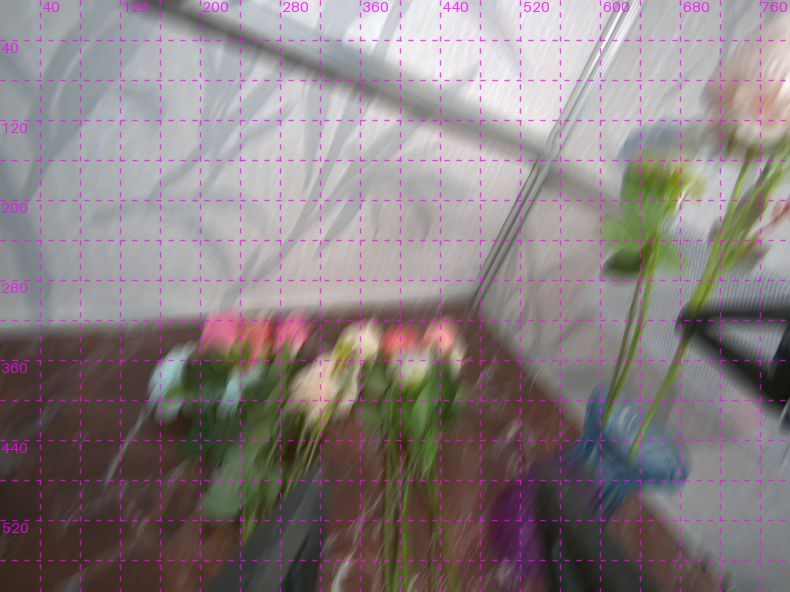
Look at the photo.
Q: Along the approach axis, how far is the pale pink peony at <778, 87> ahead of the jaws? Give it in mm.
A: 165 millimeters
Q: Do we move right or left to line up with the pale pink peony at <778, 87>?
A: right
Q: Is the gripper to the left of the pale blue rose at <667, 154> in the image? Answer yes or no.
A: yes
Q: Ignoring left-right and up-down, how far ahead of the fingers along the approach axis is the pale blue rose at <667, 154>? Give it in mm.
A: 274 millimeters
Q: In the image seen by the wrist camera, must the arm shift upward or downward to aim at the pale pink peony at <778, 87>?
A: up
